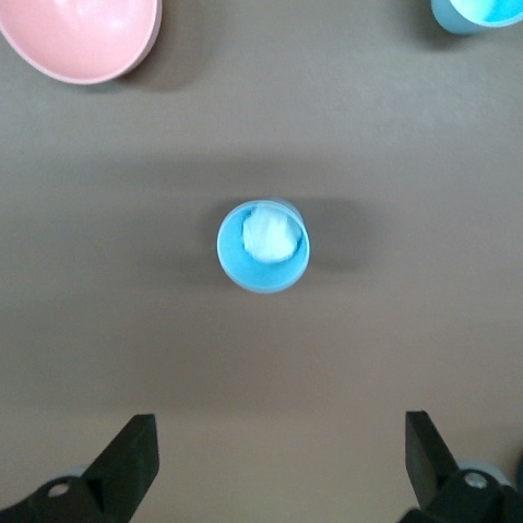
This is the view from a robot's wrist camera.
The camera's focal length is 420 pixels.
Input: How far are the gripper fingertips from the pink bowl seen at (79, 40)? Use cm. No need to be exact. Don't use digits.
Output: Thirty-eight centimetres
